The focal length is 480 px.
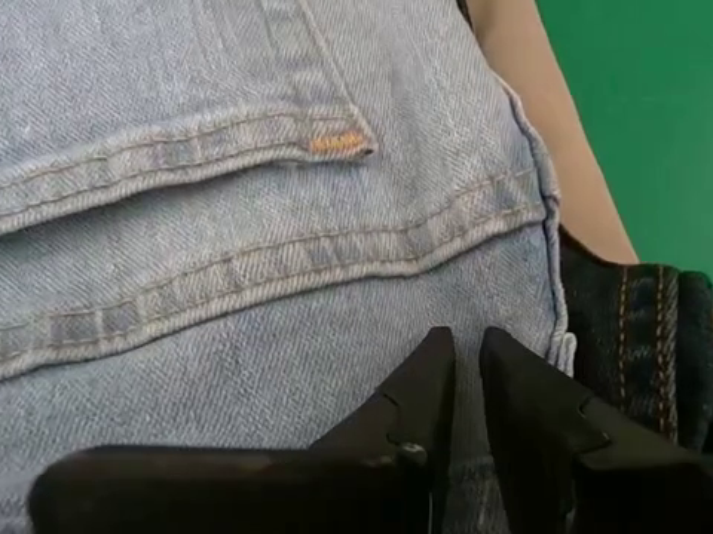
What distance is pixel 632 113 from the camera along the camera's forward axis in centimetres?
16.6

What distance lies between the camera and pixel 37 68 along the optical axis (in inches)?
4.81

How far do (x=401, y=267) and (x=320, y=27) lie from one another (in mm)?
68

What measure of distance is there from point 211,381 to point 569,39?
17.6 cm

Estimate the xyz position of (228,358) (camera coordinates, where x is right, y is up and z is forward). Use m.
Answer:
(-0.027, -0.019, 0.105)

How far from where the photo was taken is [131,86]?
120 millimetres

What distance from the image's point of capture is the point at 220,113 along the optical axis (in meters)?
0.12

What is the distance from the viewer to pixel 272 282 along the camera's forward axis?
4.22 inches

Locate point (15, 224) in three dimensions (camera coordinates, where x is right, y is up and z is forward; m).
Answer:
(-0.072, 0.009, 0.109)

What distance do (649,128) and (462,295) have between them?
11.4 cm

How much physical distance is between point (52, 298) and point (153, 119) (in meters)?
0.05

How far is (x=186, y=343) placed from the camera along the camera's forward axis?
4.15 inches

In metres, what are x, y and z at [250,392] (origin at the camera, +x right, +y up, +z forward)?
(-0.022, -0.026, 0.103)

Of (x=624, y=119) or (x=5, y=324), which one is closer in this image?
(x=5, y=324)

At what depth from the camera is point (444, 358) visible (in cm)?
8.7

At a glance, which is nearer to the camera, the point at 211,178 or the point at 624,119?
the point at 211,178

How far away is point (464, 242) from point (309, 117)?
0.158 feet

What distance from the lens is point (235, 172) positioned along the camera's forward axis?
116 mm

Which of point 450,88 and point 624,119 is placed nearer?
point 450,88

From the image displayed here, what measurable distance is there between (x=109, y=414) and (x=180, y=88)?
0.08 metres

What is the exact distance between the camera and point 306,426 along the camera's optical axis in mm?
102
